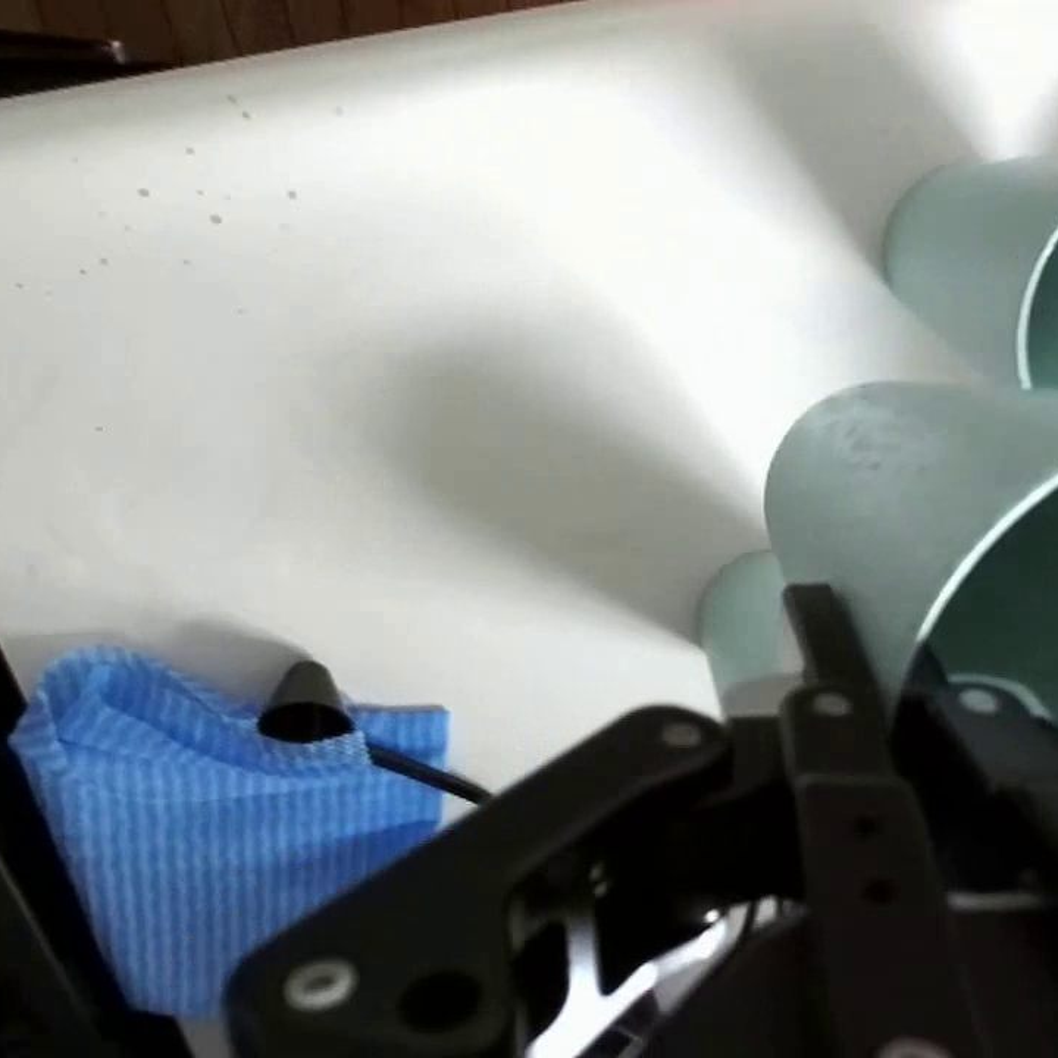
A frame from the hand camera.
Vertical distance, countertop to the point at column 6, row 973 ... 35 mm
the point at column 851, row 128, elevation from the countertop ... 0 mm
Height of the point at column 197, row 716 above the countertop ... 20 mm
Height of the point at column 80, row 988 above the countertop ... 29 mm
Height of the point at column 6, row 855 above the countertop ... 29 mm
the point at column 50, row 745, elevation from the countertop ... 23 mm
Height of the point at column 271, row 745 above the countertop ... 29 mm
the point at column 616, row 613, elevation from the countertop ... 0 mm
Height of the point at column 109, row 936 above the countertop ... 19 mm
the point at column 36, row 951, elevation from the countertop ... 34 mm
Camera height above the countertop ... 385 mm
